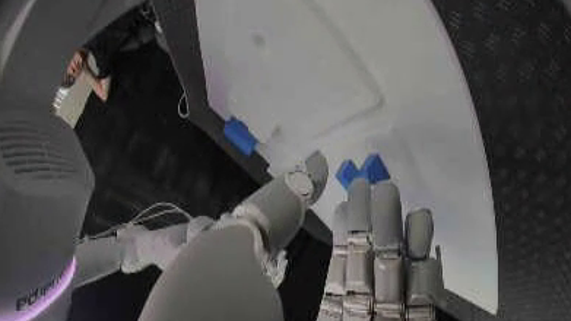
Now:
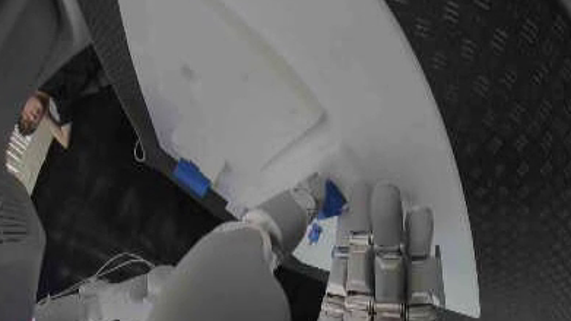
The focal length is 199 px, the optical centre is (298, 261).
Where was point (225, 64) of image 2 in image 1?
[299, 41]
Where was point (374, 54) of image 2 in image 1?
[429, 60]
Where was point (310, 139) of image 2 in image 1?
[365, 118]
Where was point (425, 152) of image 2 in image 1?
[462, 147]
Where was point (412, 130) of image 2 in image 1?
[453, 127]
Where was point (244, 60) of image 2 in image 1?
[318, 41]
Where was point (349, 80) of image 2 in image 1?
[406, 77]
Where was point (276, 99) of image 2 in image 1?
[342, 80]
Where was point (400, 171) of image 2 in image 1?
[440, 159]
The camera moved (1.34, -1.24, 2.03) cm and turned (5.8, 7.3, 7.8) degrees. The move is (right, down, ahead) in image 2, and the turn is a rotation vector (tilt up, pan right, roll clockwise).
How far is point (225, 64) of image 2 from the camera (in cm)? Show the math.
Match in image 1: (299, 41)
Lens distortion: too large to triangulate
Estimated depth ≈ 8.4 cm
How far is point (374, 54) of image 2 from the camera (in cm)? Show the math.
Match in image 1: (429, 60)
Lens distortion: too large to triangulate
Estimated depth ≈ 5.8 cm
